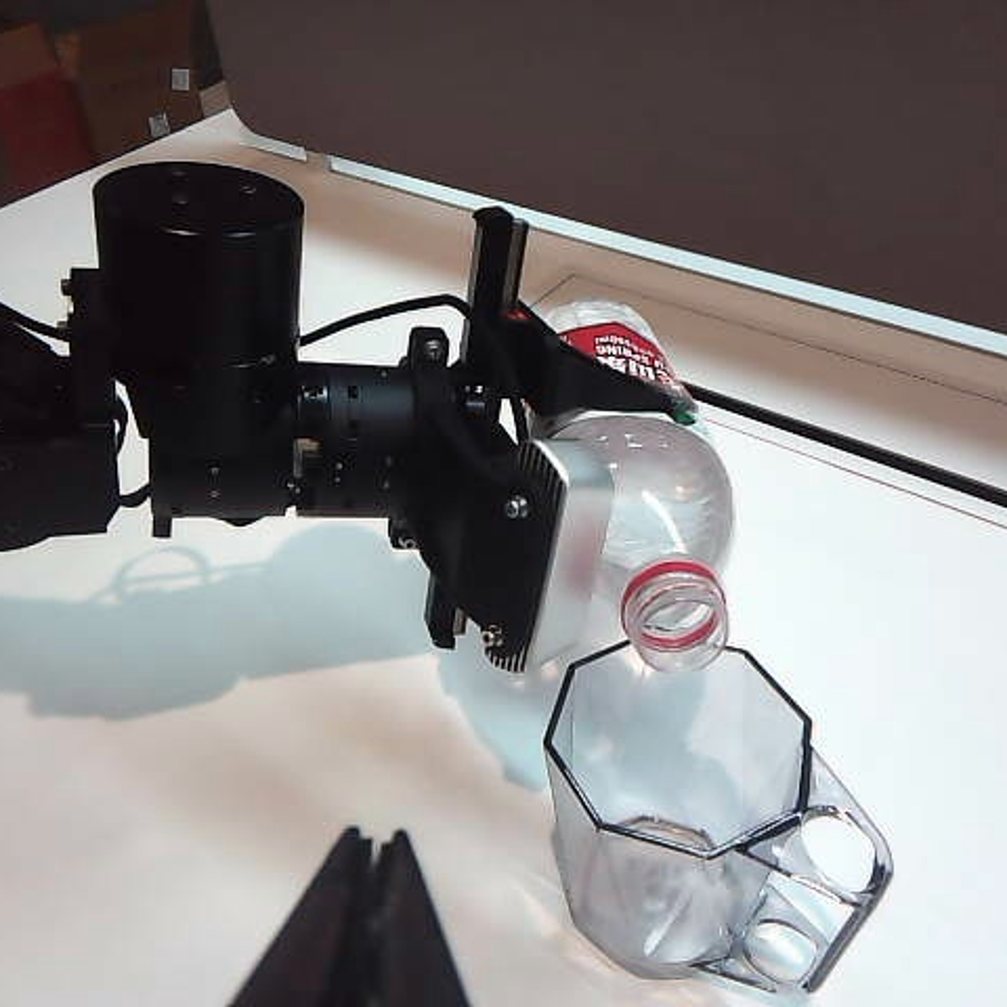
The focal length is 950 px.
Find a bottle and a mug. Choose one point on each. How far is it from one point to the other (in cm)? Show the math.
Bottle: pixel (670, 533), depth ≈ 30.1 cm
Mug: pixel (716, 850), depth ≈ 26.5 cm
Difference across the image ≈ 8.7 cm
Depth difference = 30.1 − 26.5 = 3.6 cm
Straight-line distance = √(difference across the image² + depth difference²) = √(8.7² + 3.6²) = 9.4 cm
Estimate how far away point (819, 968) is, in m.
0.311
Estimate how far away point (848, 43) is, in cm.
54.5
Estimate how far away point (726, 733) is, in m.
0.333
